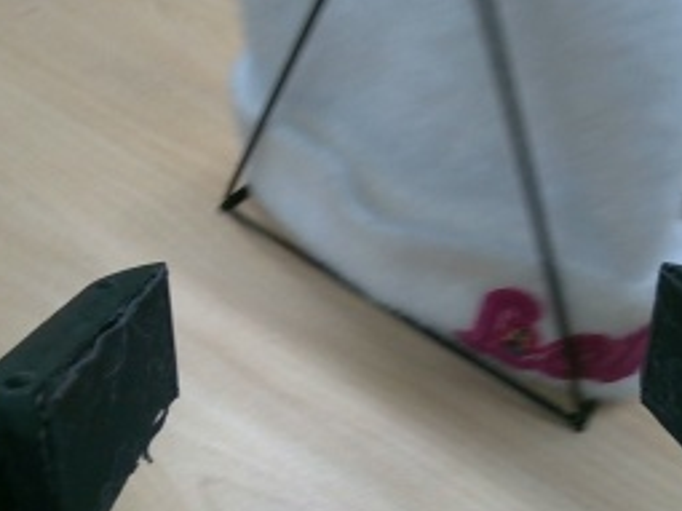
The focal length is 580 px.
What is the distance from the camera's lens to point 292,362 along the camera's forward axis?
0.783ft

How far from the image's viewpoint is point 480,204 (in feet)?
0.641

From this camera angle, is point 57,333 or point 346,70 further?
point 346,70

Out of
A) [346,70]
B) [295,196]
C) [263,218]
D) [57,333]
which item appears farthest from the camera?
[263,218]

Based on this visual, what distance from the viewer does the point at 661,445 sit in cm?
21.6

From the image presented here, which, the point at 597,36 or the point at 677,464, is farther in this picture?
the point at 677,464

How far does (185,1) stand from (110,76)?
0.334 feet

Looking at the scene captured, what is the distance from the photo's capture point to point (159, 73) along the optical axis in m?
0.371

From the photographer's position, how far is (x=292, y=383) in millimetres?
232

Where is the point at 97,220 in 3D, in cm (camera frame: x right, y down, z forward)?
(-11.9, -1.7, 28.9)

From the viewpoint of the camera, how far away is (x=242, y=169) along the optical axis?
0.848ft

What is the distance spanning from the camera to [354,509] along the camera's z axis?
202 millimetres

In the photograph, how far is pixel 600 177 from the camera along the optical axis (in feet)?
0.534

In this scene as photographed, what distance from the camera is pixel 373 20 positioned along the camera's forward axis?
18.3cm

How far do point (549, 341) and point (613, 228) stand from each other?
2.02 inches

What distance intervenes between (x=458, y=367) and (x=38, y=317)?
179 mm

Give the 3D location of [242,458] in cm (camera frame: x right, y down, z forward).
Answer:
(-3.6, 7.4, 21.3)

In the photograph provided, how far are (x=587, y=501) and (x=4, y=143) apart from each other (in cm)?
33.6

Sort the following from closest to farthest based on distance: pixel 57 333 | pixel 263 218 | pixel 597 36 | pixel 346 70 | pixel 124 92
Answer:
pixel 57 333 → pixel 597 36 → pixel 346 70 → pixel 263 218 → pixel 124 92

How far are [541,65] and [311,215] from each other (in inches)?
4.62

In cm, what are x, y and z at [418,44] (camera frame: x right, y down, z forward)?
(2.4, -6.5, 17.8)

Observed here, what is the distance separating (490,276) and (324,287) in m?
0.084

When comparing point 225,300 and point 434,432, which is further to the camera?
point 225,300
